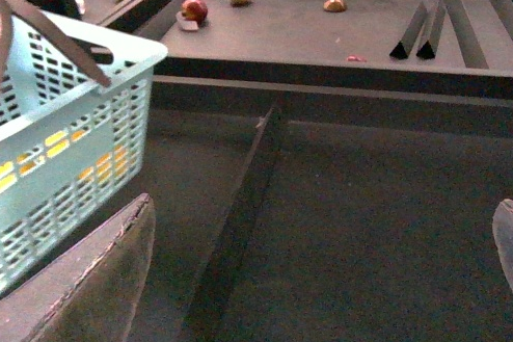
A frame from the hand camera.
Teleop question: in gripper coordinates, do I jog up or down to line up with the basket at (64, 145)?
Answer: Down
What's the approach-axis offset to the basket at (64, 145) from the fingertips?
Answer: 25.5 cm
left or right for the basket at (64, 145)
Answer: Left
